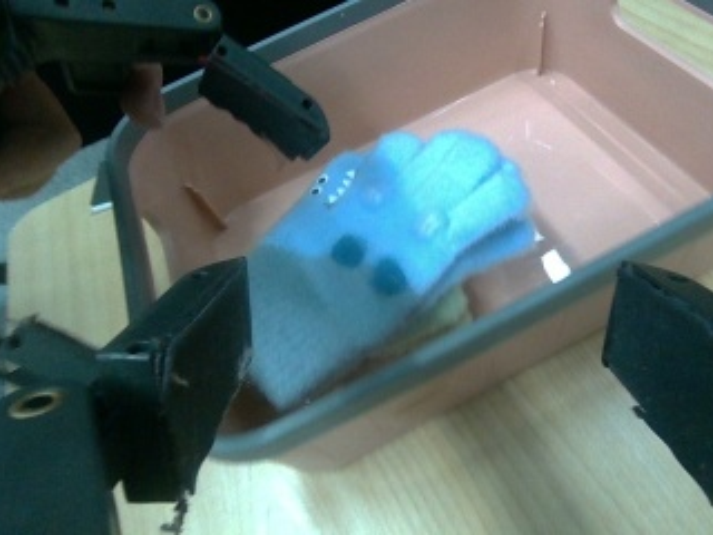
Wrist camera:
<question>Farther one, the spot at (206, 117) or the spot at (660, 489)?</question>
<answer>spot at (206, 117)</answer>
<question>Does the spot at (671, 302) appear closer to the camera than the spot at (112, 27) in this picture?</question>
<answer>Yes</answer>
